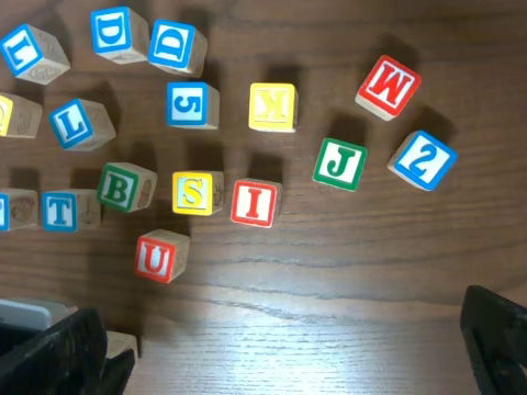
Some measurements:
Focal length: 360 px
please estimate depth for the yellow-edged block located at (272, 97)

approx. 9.4 inches

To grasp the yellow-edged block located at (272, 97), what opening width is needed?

approx. 1.3 inches

